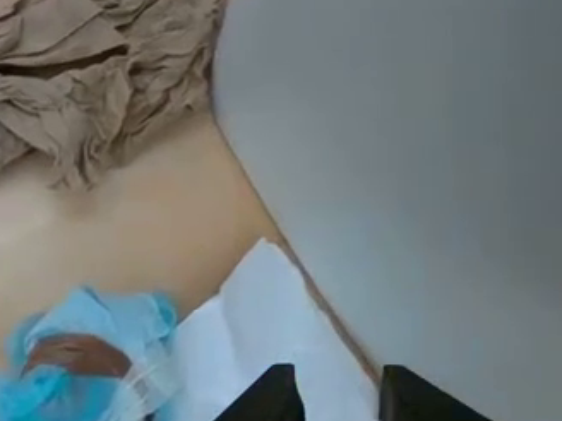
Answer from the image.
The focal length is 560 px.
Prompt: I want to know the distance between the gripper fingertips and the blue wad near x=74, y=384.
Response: 7.2 centimetres

